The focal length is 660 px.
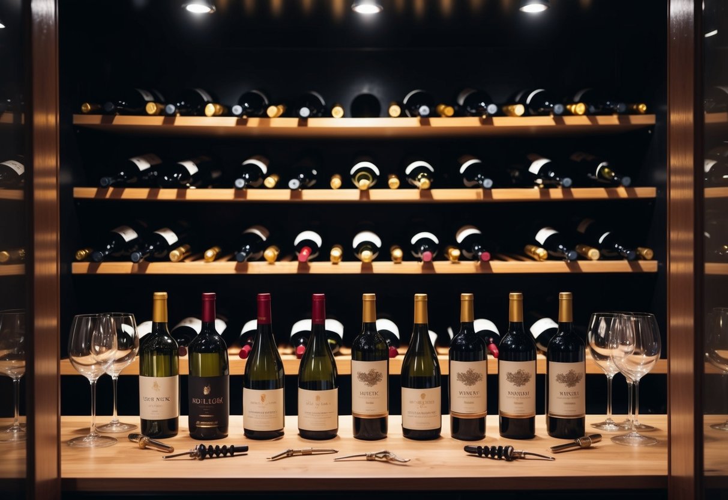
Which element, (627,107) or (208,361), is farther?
(627,107)

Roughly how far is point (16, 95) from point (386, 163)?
1733mm

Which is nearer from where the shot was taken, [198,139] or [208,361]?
[208,361]

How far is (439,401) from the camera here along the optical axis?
1.30m

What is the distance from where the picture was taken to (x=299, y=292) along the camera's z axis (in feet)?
8.87

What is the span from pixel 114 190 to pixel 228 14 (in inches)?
29.3

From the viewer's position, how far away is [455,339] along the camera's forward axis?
1.29 m

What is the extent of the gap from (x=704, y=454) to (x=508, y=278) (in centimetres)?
164

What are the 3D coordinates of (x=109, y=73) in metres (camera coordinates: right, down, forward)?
(-1.01, -0.70, 2.63)

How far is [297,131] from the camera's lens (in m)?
2.45

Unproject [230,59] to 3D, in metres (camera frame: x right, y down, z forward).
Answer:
(-0.54, -0.76, 2.66)

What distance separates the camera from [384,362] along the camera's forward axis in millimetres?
1282

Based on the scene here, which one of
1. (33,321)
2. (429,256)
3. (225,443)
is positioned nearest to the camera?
(33,321)

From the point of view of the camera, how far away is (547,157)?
267cm

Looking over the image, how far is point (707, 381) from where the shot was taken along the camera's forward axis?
108 centimetres

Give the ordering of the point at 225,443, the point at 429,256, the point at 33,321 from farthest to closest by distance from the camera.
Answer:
the point at 429,256 > the point at 225,443 > the point at 33,321

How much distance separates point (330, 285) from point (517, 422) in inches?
58.0

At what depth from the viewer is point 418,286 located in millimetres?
2701

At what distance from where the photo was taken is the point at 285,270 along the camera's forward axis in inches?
92.6

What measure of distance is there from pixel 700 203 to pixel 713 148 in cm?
9

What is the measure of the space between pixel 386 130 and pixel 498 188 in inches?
20.3

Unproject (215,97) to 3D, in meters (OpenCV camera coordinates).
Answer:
(-0.59, -0.61, 2.64)
